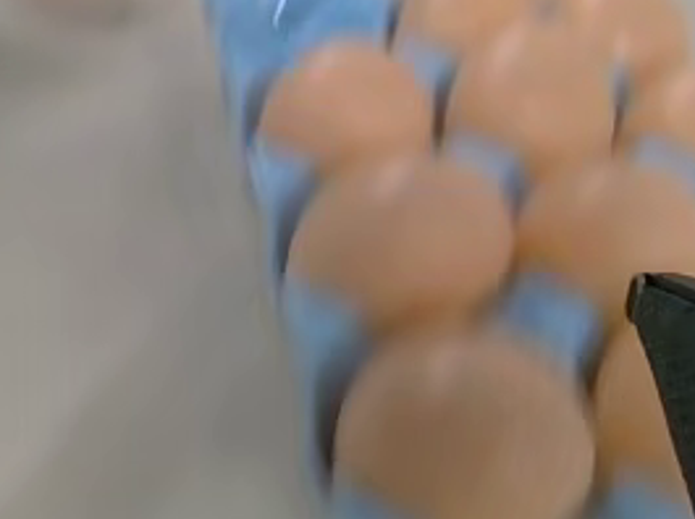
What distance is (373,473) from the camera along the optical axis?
167 mm

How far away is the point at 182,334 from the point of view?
0.227 m

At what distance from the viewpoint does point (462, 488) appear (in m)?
0.163

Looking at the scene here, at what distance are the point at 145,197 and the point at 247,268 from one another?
0.119ft

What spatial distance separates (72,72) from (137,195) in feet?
0.225

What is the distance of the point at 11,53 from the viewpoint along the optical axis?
314 millimetres

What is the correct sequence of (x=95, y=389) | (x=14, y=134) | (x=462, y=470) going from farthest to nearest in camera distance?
(x=14, y=134)
(x=95, y=389)
(x=462, y=470)

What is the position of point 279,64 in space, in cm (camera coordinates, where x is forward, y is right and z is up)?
(25.9, -1.7, 4.9)

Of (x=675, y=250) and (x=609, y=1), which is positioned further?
(x=609, y=1)

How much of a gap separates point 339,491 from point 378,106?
0.096 meters

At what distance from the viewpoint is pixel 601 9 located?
12.01 inches

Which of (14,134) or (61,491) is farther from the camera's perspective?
(14,134)

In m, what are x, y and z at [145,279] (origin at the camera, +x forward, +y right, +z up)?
(0.239, -0.047, -0.004)

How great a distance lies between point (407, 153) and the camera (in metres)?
0.214

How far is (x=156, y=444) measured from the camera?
0.200 m

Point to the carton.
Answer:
(276,48)

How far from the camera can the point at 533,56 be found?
0.836ft

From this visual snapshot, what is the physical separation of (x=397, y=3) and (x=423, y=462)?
17.8cm
